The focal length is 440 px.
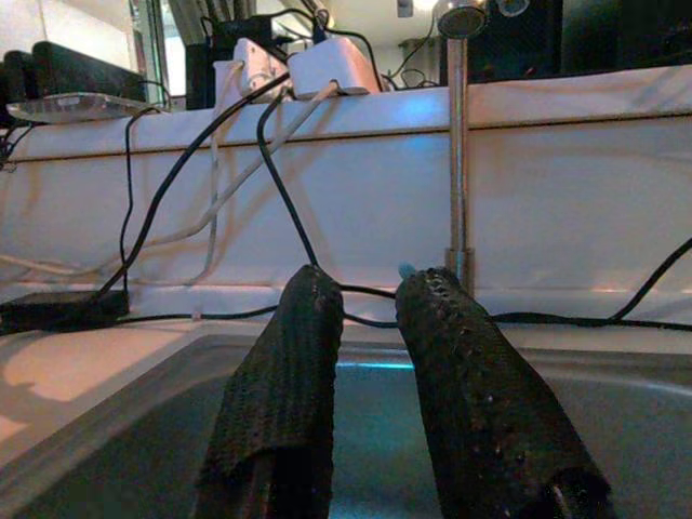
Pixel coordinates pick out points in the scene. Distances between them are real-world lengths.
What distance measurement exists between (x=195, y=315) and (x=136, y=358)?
96 mm

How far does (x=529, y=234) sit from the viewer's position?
421 mm

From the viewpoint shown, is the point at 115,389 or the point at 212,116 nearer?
the point at 115,389

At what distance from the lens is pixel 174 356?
41.9cm

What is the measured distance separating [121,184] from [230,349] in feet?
0.797

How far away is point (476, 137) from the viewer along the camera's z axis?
41.1 centimetres

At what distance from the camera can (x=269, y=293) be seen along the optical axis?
0.497 meters

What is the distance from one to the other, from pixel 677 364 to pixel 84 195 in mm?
626

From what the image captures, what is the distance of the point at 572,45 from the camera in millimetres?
429

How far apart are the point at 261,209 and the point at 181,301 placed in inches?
6.28

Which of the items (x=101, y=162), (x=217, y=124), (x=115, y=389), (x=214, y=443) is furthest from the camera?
(x=101, y=162)

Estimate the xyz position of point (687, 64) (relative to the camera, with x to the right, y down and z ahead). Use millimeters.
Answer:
(283, -152, 359)

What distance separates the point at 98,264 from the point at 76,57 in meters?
0.293

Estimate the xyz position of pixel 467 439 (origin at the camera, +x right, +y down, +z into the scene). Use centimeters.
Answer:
(1.8, 2.7, 6.2)

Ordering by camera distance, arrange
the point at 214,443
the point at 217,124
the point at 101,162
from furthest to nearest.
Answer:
the point at 101,162 → the point at 217,124 → the point at 214,443

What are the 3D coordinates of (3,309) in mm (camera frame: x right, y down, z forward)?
(-406, 74, 518)

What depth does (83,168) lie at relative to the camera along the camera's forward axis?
1.700ft

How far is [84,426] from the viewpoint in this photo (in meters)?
0.310

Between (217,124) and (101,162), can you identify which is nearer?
(217,124)

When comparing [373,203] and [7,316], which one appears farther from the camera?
[7,316]

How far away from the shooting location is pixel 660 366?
1.119 ft

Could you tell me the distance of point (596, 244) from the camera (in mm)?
408

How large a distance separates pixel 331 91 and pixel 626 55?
281 mm
